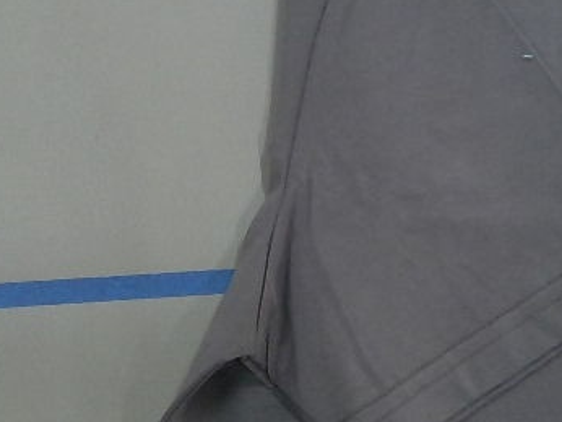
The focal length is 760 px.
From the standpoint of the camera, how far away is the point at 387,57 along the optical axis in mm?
339

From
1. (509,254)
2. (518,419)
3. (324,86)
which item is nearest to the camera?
(518,419)

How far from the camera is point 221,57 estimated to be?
1.111 ft

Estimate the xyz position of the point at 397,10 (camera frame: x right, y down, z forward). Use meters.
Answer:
(0.053, -0.091, 0.347)

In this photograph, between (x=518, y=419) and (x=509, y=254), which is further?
(x=509, y=254)

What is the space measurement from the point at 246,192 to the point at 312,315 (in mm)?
60

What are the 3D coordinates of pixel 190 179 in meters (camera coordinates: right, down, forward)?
(-0.038, -0.013, 0.321)

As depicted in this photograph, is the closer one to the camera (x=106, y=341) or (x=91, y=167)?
(x=106, y=341)

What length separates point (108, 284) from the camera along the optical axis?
0.305 m

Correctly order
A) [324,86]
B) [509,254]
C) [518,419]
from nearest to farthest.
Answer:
1. [518,419]
2. [509,254]
3. [324,86]

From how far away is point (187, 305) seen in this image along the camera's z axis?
0.303m

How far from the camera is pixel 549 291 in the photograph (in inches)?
12.08

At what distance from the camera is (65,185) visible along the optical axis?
0.318 meters

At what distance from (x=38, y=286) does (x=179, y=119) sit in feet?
0.298

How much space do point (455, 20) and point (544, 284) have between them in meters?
0.127

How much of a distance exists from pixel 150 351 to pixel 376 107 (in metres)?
0.140

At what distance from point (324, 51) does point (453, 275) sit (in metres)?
0.114

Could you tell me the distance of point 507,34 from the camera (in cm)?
34.5

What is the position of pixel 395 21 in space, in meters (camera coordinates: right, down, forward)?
(0.052, -0.085, 0.345)

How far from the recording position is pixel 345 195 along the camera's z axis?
0.316 meters

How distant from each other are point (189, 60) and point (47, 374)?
0.145 m

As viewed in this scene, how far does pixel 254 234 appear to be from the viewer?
31.0 centimetres

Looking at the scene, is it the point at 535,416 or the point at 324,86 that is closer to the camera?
the point at 535,416
